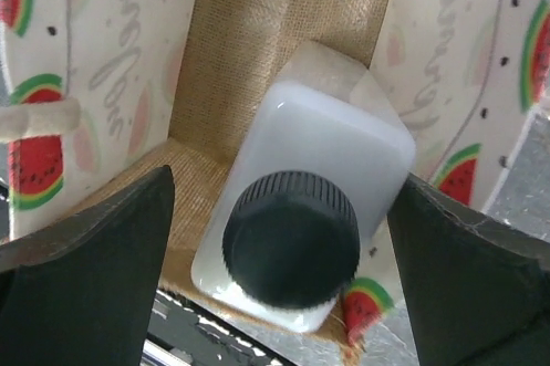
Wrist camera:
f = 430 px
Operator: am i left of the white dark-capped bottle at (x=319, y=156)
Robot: Yep.
